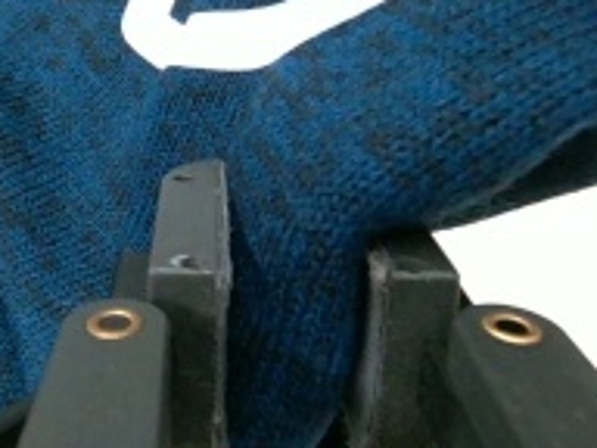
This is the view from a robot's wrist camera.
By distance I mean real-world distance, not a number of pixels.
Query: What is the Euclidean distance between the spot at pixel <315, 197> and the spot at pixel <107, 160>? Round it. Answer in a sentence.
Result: The 3D distance between the spot at pixel <315, 197> and the spot at pixel <107, 160> comes to 5 cm.
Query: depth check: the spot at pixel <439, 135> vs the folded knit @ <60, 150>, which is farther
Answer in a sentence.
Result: Checking the spot at pixel <439, 135> against the folded knit @ <60, 150>, the farther from the camera turns out to be the folded knit @ <60, 150>.
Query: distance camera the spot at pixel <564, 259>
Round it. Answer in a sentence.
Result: The depth at the spot at pixel <564, 259> is 26 cm.
